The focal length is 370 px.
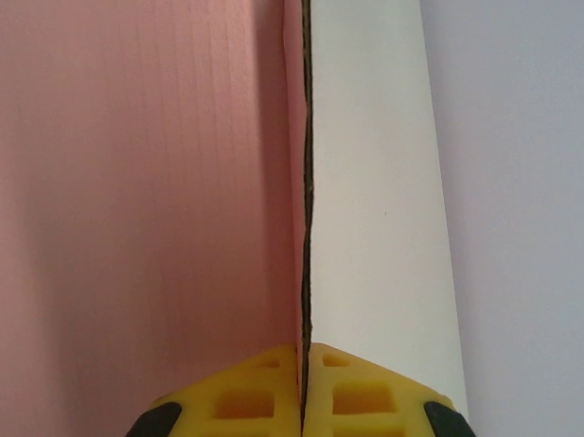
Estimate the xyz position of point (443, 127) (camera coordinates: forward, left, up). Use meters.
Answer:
(0.488, -0.202, 0.122)

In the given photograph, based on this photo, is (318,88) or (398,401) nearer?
(398,401)

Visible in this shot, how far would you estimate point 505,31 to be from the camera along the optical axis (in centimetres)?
42.8

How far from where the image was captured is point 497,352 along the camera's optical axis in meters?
0.471

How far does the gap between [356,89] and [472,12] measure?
0.862 feet

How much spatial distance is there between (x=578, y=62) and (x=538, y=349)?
330 mm

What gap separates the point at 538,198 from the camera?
0.424 meters

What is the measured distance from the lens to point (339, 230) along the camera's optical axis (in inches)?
10.67

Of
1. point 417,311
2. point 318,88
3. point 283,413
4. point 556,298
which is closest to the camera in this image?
point 283,413

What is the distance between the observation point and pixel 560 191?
40.9cm

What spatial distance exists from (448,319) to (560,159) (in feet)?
0.726

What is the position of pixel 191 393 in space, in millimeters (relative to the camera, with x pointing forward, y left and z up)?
(69, 19, -33)

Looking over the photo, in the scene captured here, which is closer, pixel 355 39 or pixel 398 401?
pixel 398 401

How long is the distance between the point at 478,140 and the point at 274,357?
46.5 cm

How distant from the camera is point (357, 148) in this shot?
0.991 feet

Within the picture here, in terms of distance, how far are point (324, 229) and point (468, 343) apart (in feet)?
1.183

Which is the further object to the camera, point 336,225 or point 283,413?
point 336,225

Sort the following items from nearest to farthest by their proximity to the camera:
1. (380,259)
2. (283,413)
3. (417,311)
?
(283,413)
(380,259)
(417,311)

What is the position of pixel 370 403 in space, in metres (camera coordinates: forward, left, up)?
(0.071, -0.015, -0.036)

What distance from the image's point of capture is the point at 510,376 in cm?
46.3

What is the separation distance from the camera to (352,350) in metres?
0.270

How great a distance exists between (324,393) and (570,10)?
19.78 inches

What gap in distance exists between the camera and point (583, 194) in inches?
15.58
